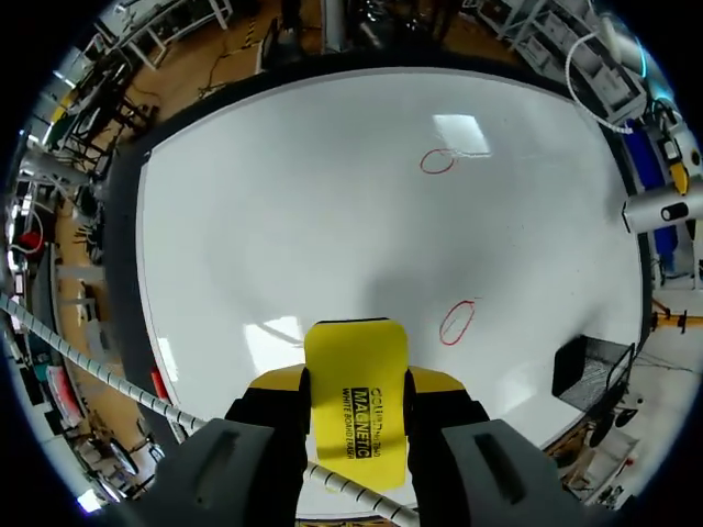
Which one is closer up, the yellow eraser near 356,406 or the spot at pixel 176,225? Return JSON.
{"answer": "yellow eraser near 356,406"}
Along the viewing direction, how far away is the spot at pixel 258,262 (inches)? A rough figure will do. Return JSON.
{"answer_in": 8}
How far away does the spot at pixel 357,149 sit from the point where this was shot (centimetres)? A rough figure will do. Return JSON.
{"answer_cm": 21}
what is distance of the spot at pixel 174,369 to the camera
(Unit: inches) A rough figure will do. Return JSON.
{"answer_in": 8}
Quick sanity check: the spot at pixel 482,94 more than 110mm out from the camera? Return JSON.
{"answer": true}
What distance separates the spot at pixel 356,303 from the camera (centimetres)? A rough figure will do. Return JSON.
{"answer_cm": 20}
